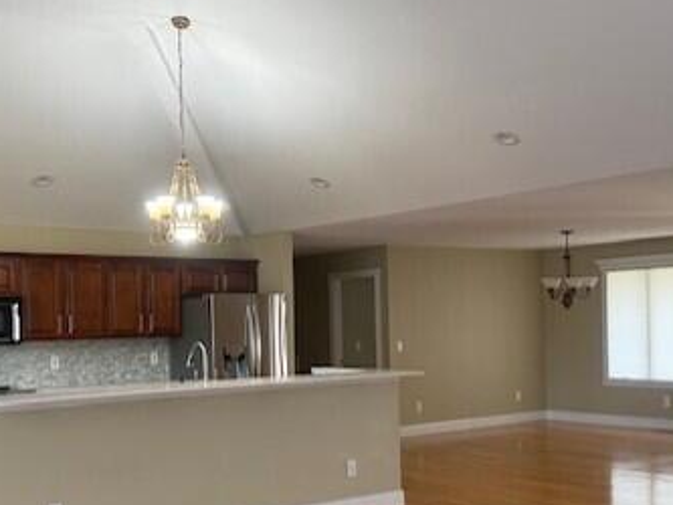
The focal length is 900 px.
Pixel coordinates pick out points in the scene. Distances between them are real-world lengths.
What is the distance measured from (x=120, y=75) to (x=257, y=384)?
98.3 inches

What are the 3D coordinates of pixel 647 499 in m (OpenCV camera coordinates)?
(2.34, 1.87, 6.85)

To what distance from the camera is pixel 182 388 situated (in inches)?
212

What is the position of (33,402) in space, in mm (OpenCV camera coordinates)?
(-1628, 807, 4711)

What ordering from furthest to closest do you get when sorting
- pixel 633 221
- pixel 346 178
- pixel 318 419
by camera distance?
pixel 633 221 → pixel 346 178 → pixel 318 419

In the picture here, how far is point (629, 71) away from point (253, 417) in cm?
304

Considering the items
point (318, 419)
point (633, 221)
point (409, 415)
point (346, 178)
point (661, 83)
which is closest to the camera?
point (661, 83)

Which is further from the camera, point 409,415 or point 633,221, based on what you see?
point 409,415

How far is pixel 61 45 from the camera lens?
19.9ft

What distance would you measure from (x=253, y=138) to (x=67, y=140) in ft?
4.79

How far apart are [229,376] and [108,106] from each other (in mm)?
2712

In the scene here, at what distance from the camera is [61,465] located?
16.2ft

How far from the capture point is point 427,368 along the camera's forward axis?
1100cm

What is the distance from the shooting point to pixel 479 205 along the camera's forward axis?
7.29m

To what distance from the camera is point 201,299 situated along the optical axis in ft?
27.1

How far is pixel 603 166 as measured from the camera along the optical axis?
6.03 m

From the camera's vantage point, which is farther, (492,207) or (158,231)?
(492,207)

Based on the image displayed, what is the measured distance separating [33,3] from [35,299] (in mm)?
3234

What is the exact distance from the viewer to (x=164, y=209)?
18.0ft

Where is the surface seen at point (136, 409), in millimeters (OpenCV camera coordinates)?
(-1193, 933, 5263)

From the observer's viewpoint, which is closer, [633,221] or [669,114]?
[669,114]

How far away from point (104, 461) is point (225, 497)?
2.98 ft

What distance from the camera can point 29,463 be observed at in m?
4.81
